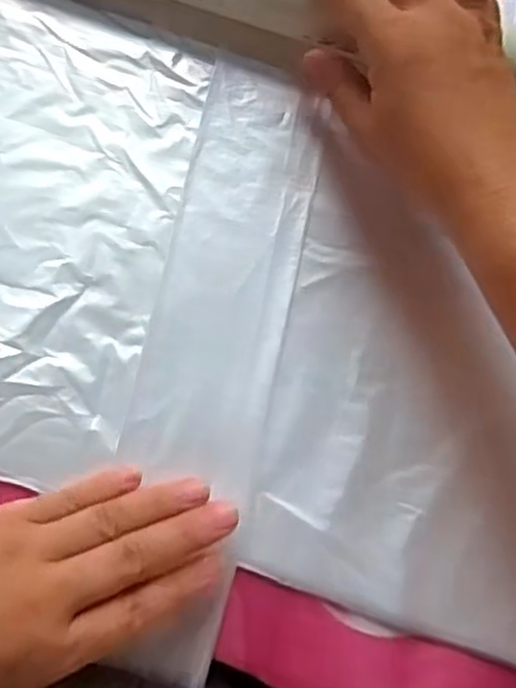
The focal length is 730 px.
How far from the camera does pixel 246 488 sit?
0.34 metres

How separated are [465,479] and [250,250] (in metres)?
0.14

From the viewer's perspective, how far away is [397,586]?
34.7cm

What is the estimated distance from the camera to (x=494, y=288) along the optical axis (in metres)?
0.29

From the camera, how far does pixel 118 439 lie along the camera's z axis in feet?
1.10

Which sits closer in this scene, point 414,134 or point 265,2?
point 414,134

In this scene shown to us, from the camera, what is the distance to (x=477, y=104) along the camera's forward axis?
291 millimetres

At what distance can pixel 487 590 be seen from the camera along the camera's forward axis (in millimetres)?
354

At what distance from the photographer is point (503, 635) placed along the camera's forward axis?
1.156 ft

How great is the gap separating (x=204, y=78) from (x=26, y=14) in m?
0.10

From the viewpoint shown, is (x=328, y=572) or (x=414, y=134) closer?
(x=414, y=134)

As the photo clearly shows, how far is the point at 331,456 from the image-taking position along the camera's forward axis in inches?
13.71

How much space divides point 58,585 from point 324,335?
0.506 ft

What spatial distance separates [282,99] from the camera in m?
0.35

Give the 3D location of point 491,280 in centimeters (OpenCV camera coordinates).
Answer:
(8.8, -2.6, 29.1)

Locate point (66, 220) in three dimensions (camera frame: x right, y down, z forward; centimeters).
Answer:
(-9.2, -5.9, 33.7)

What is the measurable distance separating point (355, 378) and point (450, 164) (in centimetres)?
11.1

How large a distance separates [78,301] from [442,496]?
0.605 ft

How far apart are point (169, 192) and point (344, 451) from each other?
14.2cm

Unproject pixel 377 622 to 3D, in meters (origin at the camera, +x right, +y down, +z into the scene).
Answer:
(0.048, 0.113, 0.348)
